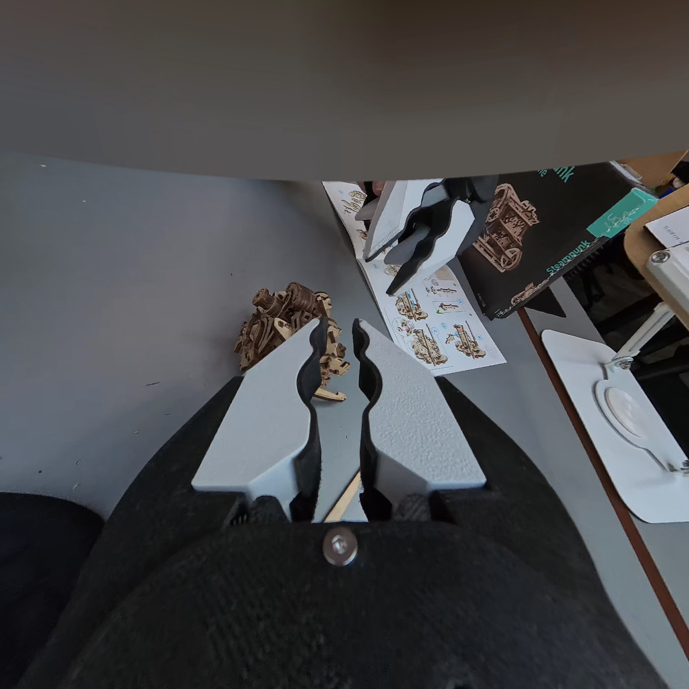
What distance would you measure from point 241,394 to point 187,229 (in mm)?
236

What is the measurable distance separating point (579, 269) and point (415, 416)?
1.921 metres

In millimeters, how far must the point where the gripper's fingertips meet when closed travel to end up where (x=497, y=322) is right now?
292

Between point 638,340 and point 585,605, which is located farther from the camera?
point 638,340

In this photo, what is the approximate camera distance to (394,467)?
68 millimetres

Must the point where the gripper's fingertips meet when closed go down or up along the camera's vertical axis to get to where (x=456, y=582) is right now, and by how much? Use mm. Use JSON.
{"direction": "down", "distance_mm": 51}

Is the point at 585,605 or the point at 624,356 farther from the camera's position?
the point at 624,356

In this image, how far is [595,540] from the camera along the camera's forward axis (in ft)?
0.809

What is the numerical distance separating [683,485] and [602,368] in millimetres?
148

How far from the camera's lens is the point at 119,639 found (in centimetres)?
4.1

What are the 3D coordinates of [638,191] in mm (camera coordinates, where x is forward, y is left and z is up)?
(234, -238, 124)

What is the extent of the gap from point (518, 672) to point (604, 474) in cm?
36.7

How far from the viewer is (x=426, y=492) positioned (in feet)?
0.207

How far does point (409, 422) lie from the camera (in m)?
0.078

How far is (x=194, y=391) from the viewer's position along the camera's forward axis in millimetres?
191

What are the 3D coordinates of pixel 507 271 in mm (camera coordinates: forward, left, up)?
(337, -190, 85)

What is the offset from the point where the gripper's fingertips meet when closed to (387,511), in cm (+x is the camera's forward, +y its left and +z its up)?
(4.3, -3.1, -12.7)

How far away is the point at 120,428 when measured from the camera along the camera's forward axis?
166 millimetres

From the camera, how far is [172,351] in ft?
0.655

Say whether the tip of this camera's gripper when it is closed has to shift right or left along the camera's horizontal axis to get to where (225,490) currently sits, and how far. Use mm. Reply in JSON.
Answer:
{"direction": "left", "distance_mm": 24}

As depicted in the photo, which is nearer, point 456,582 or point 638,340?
point 456,582

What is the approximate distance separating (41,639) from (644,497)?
0.458 m

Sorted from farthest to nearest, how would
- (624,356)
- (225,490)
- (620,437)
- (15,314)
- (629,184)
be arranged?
(624,356) > (620,437) > (629,184) > (15,314) > (225,490)

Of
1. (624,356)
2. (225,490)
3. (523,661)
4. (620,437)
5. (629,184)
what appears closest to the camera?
(523,661)

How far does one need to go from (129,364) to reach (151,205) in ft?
0.524

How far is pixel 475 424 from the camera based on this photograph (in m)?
0.078

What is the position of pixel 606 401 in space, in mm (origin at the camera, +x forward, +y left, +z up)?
(349, -317, -69)
